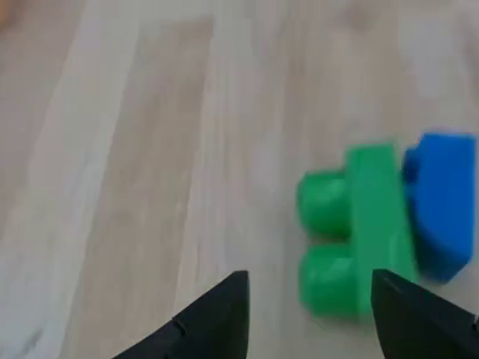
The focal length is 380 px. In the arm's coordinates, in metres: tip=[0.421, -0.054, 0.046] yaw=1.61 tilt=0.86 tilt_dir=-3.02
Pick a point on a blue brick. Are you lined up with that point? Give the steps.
Blue brick: at (444, 201)
Spot straight below the gripper: (310, 312)
Gap right in the picture ~ 0.048 m
Gap up in the picture ~ 0.031 m
Picture right, in the arm's axes = (cos(yaw), sin(yaw)) = (cos(1.61), sin(1.61)) = (-0.039, 0.999)
Picture up, in the arm's axes = (-sin(yaw), cos(yaw)) = (-0.999, -0.039)
Move = gap right * picture right + gap up * picture up = 0.048 * (-0.039, 0.999) + 0.031 * (-0.999, -0.039) = (-0.033, 0.047) m
Target = tip + move = (0.421, -0.054) + (-0.033, 0.047) = (0.388, -0.007) m
Distance to move = sqrt((-0.033)**2 + 0.047**2) = 0.057 m
Lined up (within 0.02 m)? 0.057 >= 0.02, so no
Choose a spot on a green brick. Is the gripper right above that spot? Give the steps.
Green brick: at (356, 230)
Spot straight below the gripper: (310, 312)
Gap right in the picture ~ 0.018 m
Gap up in the picture ~ 0.023 m
Picture right, in the arm's axes = (cos(yaw), sin(yaw)) = (cos(1.61), sin(1.61)) = (-0.039, 0.999)
Picture up, in the arm's axes = (-sin(yaw), cos(yaw)) = (-0.999, -0.039)
Move = gap right * picture right + gap up * picture up = 0.018 * (-0.039, 0.999) + 0.023 * (-0.999, -0.039) = (-0.024, 0.017) m
Target = tip + move = (0.421, -0.054) + (-0.024, 0.017) = (0.397, -0.037) m
Distance to move = sqrt((-0.024)**2 + 0.017**2) = 0.029 m
Lined up (within 0.02 m)? 0.029 >= 0.02, so no
